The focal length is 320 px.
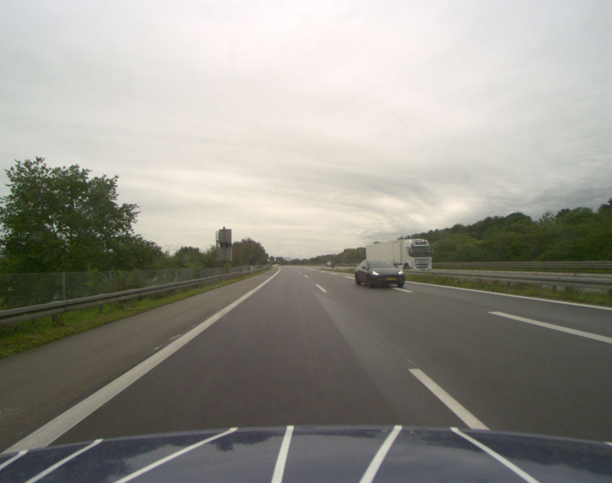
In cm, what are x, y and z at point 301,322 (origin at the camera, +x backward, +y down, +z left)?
(-859, 224, 15)

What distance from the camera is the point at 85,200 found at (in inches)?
931

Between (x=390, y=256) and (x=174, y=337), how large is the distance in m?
38.0

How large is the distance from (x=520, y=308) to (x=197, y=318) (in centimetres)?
1011

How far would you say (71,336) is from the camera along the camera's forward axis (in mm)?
7248

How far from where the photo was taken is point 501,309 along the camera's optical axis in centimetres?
997

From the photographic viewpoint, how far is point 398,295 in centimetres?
1435

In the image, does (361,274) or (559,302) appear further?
(361,274)

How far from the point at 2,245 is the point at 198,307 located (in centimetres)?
1701

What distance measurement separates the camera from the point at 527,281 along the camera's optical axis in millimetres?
12891

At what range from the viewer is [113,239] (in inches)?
1079

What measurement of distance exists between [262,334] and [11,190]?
23426mm

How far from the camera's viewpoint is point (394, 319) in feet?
28.6

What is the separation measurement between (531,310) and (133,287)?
52.2 feet

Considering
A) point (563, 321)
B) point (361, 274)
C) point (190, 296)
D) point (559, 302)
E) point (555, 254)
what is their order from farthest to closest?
1. point (555, 254)
2. point (361, 274)
3. point (190, 296)
4. point (559, 302)
5. point (563, 321)

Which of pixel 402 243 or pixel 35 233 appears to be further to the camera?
pixel 402 243

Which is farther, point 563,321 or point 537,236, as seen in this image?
point 537,236

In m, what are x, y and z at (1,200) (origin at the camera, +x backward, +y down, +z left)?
(-21.16, -2.79, 20.92)

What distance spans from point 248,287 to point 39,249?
46.5 ft

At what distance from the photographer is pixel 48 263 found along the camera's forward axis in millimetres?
19335

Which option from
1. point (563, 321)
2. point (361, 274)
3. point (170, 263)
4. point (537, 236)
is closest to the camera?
point (563, 321)

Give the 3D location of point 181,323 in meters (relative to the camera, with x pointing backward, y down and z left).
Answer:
(-9.15, 2.43, 3.72)

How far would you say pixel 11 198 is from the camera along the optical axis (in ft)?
67.7
